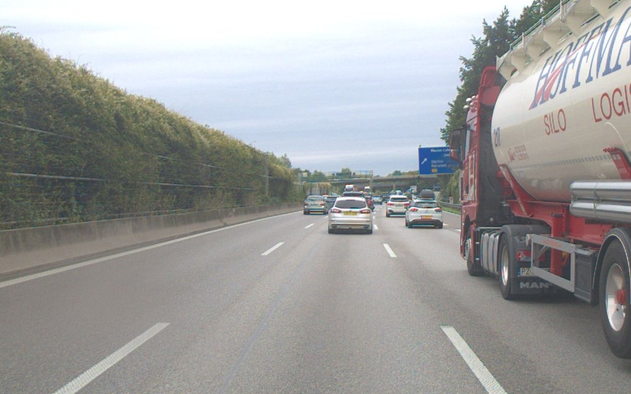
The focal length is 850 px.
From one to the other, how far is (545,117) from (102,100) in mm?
16125

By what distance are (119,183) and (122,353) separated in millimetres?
18419

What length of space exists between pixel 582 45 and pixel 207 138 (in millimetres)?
33017

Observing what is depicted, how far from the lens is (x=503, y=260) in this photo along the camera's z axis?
43.8 feet

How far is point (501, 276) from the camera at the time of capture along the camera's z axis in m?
14.1

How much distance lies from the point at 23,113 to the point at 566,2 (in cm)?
1270

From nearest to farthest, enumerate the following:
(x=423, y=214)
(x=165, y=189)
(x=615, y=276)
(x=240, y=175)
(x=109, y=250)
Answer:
(x=615, y=276)
(x=109, y=250)
(x=165, y=189)
(x=423, y=214)
(x=240, y=175)

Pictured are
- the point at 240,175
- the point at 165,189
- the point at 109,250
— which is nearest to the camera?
the point at 109,250

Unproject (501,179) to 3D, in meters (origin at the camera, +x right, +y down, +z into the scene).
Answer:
(3.37, -0.30, 15.20)

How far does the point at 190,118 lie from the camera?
39605mm

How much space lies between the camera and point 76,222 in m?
21.3

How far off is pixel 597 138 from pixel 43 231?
13.2 meters

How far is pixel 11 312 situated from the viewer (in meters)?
11.2

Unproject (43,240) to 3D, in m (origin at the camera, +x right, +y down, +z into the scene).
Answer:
(-5.77, 0.87, 18.33)

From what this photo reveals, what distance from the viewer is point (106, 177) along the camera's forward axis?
24260 mm

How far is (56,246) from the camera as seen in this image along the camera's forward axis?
62.6 feet

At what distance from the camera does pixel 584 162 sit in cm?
945

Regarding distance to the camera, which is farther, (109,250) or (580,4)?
(109,250)

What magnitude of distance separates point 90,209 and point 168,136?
944cm

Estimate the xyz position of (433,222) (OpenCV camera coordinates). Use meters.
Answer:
(5.76, 1.19, 41.15)

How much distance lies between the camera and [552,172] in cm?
1111

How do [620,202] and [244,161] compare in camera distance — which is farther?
[244,161]
